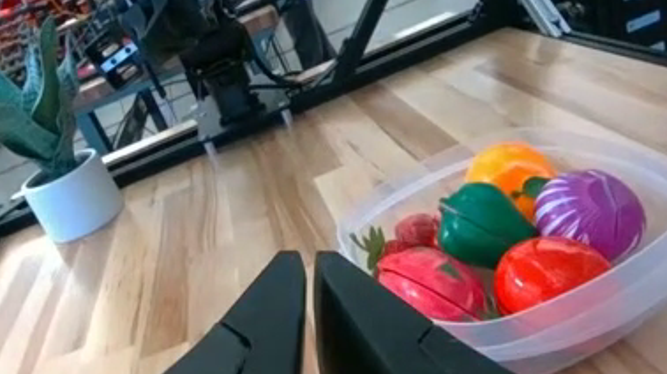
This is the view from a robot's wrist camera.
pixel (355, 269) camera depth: 97 millimetres
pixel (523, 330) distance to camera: 268 millimetres
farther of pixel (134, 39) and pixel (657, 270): Pixel (134, 39)
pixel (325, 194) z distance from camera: 536 millimetres
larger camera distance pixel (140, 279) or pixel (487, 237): Pixel (140, 279)
